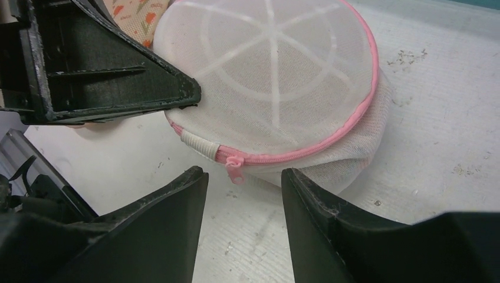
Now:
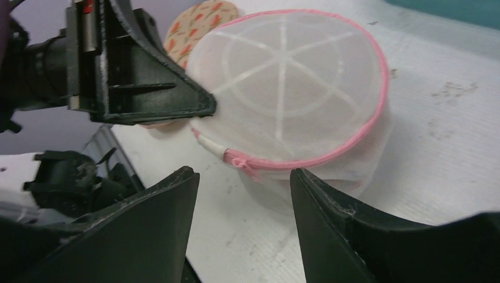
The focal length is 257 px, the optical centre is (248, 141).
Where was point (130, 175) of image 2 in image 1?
[60, 187]
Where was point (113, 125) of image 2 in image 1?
[29, 129]
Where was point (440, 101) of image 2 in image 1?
[396, 69]
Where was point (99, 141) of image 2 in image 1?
[7, 151]
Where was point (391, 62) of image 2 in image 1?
hidden
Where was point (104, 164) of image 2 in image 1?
[20, 179]
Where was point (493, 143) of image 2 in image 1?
[448, 105]
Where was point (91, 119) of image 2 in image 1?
moved
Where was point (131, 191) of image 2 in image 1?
[64, 206]
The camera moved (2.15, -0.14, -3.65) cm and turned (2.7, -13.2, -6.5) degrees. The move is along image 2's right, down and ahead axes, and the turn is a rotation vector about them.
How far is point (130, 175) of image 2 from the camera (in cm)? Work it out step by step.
Match in image 1: (60, 187)
Lens distortion: small
With the camera's turn undone = (60, 187) rotated by (-2.7, 13.2, 6.5) degrees = (134, 177)
Parallax in x = 134 - 130 = 4 px, too small to triangulate
Depth ≈ 50.6 cm
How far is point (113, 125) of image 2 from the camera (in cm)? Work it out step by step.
Match in image 1: (29, 129)
Lens distortion: small
With the camera's turn undone = (29, 129) rotated by (-2.7, 13.2, 6.5) degrees = (118, 124)
Parallax in x = 118 - 113 = 5 px, too small to triangulate
Depth ≈ 64.3 cm
